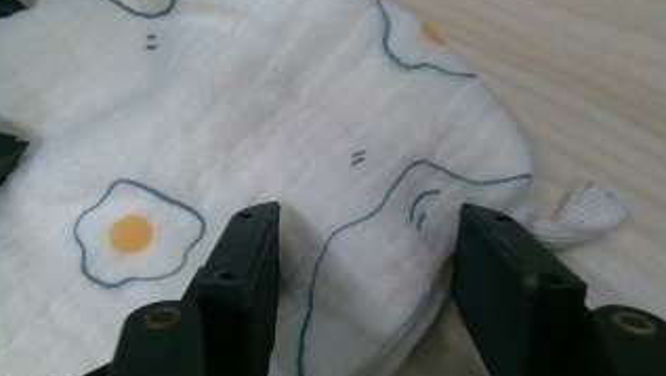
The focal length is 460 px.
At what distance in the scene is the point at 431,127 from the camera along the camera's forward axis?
0.335 feet

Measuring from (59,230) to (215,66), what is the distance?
56 mm

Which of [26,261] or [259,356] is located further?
[26,261]

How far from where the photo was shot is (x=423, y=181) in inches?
3.91

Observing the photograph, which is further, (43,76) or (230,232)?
(43,76)

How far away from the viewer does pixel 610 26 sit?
13.1cm

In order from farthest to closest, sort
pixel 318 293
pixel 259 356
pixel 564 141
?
pixel 564 141
pixel 318 293
pixel 259 356

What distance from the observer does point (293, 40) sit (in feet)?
0.366

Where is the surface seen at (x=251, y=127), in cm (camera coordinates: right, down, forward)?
(-2.0, -1.5, 11.0)

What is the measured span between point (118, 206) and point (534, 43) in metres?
0.120

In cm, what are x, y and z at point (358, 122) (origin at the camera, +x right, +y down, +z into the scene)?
(0.6, -1.5, 10.6)

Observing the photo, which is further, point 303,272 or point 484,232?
point 303,272

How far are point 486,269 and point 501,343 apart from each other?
12 millimetres

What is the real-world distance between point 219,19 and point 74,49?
44mm

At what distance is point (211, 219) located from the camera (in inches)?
4.18

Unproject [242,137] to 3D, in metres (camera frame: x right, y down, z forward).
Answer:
(-0.022, -0.012, 0.110)

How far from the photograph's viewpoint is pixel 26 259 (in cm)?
10.8

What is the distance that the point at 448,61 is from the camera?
105 mm

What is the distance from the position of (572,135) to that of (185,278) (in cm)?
10.4

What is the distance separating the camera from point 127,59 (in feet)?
0.403

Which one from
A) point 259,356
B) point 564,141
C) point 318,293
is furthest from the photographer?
point 564,141

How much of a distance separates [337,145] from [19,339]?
8.5cm

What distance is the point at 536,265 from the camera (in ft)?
0.218
